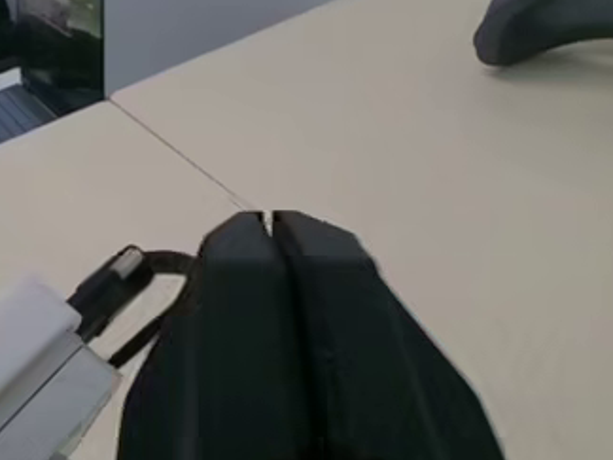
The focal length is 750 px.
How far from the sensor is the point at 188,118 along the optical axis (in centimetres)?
63.1

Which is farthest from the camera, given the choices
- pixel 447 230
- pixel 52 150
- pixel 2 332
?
pixel 52 150

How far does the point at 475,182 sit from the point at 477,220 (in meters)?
0.041

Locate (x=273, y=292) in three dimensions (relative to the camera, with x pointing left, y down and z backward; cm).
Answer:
(0.3, 0.6, -7.5)

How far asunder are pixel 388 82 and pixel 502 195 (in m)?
0.182

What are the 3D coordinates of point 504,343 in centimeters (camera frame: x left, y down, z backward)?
(-9.8, 5.7, -40.1)

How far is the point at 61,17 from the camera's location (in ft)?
2.903

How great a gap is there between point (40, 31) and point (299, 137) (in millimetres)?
526

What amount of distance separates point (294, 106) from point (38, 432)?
1.737ft

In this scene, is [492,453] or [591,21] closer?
[492,453]

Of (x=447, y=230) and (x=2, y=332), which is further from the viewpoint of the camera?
(x=447, y=230)

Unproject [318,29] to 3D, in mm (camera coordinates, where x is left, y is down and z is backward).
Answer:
(-12, -201, -747)

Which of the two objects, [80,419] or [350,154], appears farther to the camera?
[350,154]

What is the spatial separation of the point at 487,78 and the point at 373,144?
0.129m

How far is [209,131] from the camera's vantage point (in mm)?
608

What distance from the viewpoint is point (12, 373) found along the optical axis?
4.39 inches

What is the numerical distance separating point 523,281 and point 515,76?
24.1cm

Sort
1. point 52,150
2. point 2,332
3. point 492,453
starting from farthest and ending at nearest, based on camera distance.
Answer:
point 52,150
point 2,332
point 492,453

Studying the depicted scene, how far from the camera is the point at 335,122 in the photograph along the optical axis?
598 millimetres

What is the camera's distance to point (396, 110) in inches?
23.66

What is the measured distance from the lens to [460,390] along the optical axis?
7.1 centimetres

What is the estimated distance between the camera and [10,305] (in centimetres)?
11.8

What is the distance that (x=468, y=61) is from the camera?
0.650m
